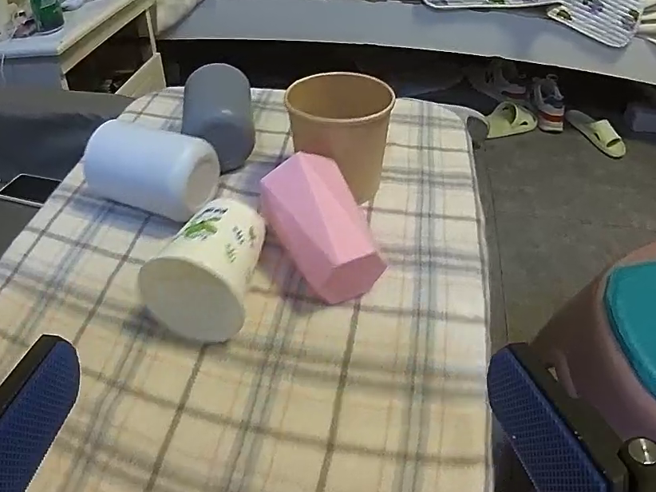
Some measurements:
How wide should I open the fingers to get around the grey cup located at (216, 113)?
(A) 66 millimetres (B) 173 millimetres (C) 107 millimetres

A

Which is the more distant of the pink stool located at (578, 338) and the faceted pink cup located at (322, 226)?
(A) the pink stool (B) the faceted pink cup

A

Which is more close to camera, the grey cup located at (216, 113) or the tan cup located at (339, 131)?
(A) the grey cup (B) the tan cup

B

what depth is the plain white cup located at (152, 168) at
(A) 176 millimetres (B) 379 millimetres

B

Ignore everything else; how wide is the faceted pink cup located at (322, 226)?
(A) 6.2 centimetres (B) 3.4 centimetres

A

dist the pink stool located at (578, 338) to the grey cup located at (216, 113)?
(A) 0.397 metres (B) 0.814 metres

A

